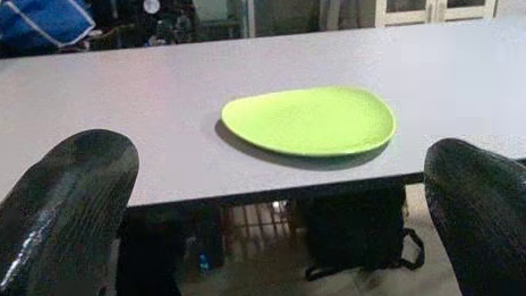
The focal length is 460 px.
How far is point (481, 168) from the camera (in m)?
0.08
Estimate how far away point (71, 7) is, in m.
1.14
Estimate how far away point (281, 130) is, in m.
0.53
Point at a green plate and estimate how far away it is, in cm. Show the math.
Location: (311, 120)
Endpoints: (221, 123), (396, 123)
Span in the image = 396 - 221 = 175 px
Actual span ≈ 20.3 cm
Depth = focal length * actual span / span in the image = 460 * 20.3 / 175 = 53.4 cm
